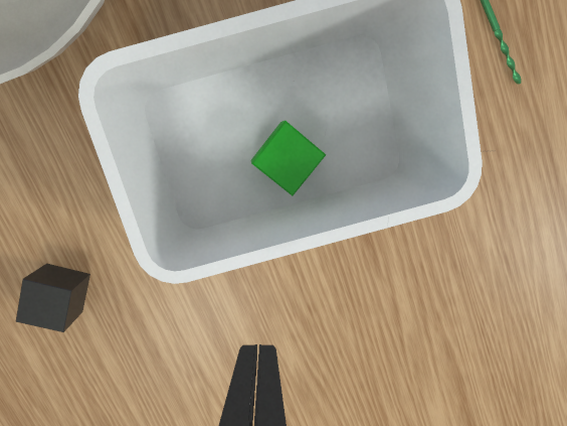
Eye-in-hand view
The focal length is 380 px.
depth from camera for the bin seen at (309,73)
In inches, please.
8
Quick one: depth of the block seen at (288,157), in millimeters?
190
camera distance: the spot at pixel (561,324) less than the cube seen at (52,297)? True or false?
False
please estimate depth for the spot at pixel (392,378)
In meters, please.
0.26
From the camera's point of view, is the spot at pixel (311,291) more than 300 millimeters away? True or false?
False
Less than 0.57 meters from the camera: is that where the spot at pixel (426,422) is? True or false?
True
